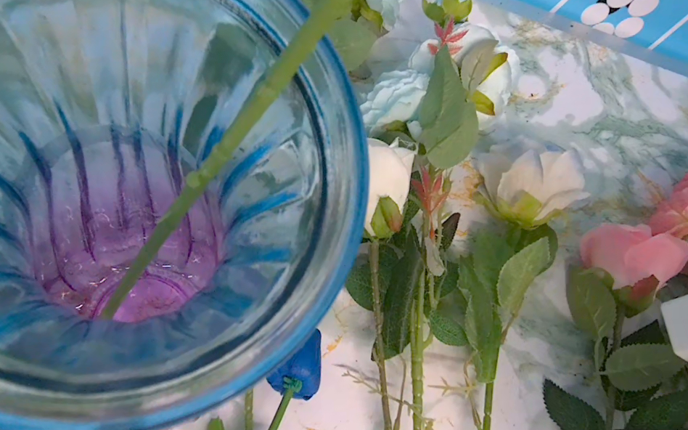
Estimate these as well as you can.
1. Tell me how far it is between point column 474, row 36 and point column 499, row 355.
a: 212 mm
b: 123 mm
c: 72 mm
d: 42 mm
a
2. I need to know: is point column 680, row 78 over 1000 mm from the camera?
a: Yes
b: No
b
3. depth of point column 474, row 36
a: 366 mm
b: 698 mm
a
